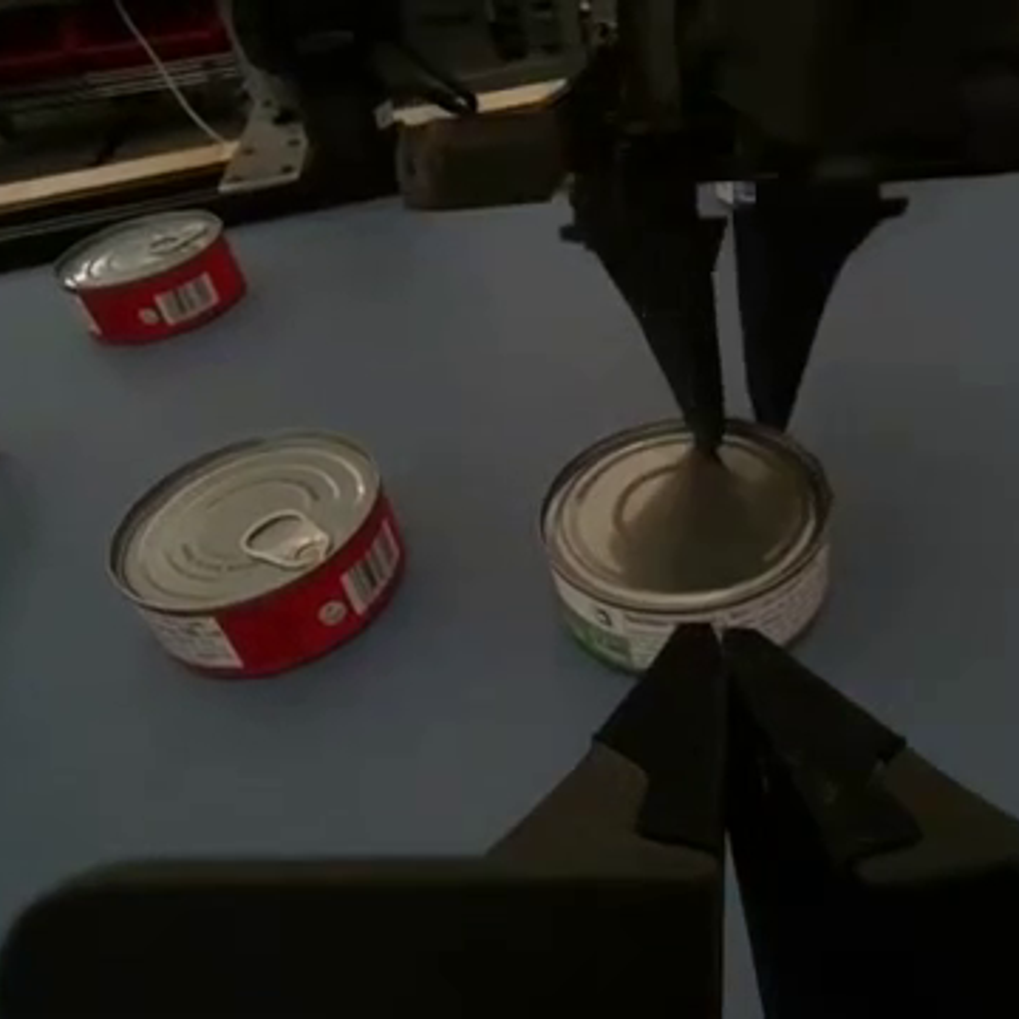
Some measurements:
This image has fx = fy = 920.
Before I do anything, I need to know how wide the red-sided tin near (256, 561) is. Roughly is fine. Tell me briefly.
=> Around 0.08 m across.
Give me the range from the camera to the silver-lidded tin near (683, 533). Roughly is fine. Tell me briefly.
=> The silver-lidded tin near (683, 533) sits about 0.25 m away.
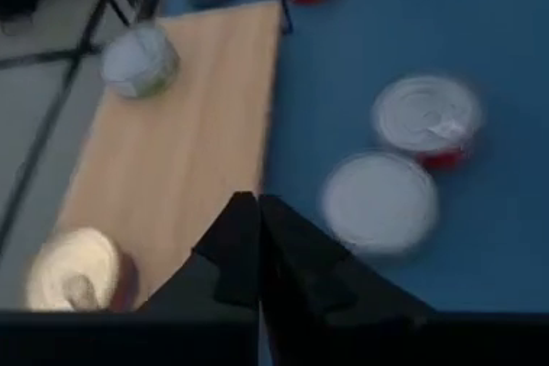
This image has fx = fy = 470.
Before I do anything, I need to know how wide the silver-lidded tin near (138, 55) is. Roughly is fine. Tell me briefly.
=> Around 0.08 m across.
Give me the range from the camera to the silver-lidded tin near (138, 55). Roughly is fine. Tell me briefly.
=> The silver-lidded tin near (138, 55) sits about 0.49 m away.
